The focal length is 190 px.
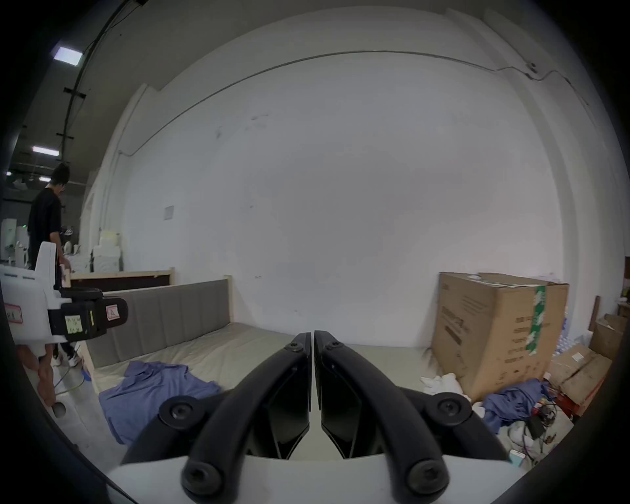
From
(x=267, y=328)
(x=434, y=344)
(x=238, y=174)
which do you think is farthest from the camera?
(x=238, y=174)

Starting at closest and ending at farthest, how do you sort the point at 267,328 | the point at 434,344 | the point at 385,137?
the point at 434,344
the point at 385,137
the point at 267,328

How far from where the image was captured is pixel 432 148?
1.004 meters

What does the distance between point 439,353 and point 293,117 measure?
199.7 cm

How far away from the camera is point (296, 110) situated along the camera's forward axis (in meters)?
1.304

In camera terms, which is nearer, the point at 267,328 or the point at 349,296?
the point at 349,296

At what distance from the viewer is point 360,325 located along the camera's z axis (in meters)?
1.132

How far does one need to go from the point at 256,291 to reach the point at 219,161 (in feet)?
4.191

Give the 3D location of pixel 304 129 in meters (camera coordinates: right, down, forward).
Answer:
(-0.086, -0.977, 1.277)

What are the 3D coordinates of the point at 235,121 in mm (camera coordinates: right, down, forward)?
(-826, -1351, 1505)

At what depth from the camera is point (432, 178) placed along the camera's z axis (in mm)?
1013

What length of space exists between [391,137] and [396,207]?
532 mm

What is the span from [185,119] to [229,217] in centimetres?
210.0

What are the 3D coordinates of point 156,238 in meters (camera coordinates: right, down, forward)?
(-2.049, -0.187, 1.837)

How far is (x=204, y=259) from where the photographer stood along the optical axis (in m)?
1.532

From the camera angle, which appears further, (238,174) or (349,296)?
(238,174)

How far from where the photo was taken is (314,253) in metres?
1.234

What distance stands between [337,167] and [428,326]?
1.233 m

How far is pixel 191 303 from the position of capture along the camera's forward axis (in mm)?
1000

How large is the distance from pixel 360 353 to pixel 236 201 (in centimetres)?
145.1

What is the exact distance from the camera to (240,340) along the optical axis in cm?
106.1

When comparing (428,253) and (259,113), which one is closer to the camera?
(428,253)

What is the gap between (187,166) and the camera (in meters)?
1.695
